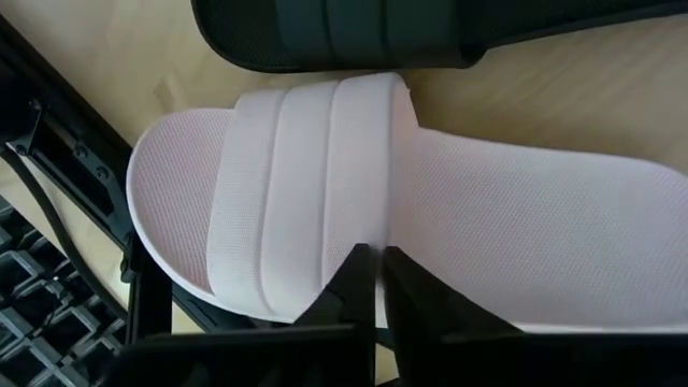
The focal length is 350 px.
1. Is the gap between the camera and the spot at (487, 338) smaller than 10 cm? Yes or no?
yes
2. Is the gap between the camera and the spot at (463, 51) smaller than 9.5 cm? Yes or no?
no
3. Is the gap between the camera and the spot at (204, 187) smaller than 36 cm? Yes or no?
yes
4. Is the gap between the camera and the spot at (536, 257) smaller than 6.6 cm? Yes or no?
no
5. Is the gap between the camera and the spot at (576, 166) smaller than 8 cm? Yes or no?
no
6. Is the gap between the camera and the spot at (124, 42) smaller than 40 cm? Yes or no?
yes
